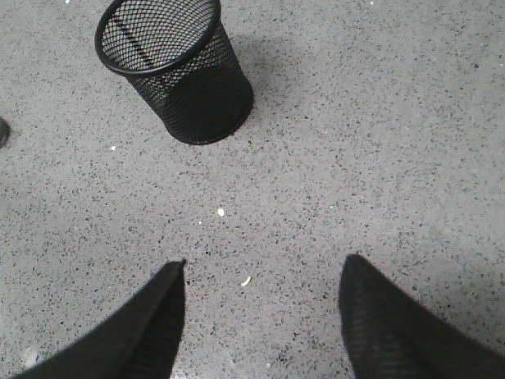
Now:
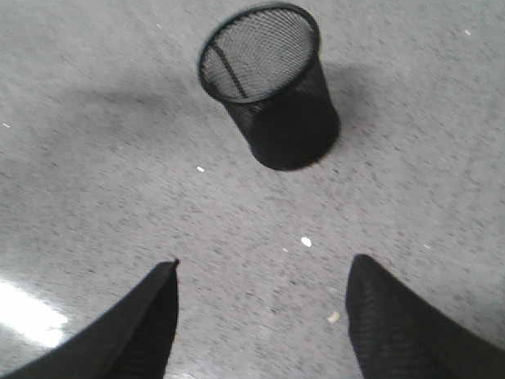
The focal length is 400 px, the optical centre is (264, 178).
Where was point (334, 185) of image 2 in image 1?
[248, 156]
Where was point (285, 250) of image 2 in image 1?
[200, 222]
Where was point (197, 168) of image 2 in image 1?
[110, 147]
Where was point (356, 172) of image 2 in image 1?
[268, 142]
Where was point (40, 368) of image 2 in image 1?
on the gripper
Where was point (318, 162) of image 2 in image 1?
[232, 134]
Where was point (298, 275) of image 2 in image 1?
[213, 245]
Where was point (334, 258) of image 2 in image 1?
[247, 226]
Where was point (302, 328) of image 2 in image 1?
[216, 295]
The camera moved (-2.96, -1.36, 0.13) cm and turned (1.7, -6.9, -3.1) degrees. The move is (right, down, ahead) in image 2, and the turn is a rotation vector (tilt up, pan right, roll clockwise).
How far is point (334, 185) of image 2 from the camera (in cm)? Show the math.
In image 1: (248, 156)
Lens distortion: small
Corrected for the turn = (248, 156) rotated by (-1.7, 6.9, 3.1) degrees = (297, 168)
Shift in x = 297 - 334 = -37 px
Pixels from centre = 297 - 264 = 33 px
Depth = (focal length * move right - pixels from centre * move ahead) / shift = (400 * (-2.96) - 33 * 0.13) / (-37) = (-1184 - 4.29) / (-37) = -1188.29 / (-37) = 32.1 cm
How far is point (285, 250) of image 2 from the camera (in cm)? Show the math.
In image 1: (200, 222)
Lens distortion: small
Corrected for the turn = (200, 222) rotated by (-1.7, 6.9, 3.1) degrees = (246, 231)
Shift in x = 246 - 285 = -39 px
Pixels from centre = 246 - 264 = -18 px
Depth = (focal length * move right - pixels from centre * move ahead) / shift = (400 * (-2.96) - (-18) * 0.13) / (-39) = (-1184 - (-2.34)) / (-39) = -1181.66 / (-39) = 30.3 cm
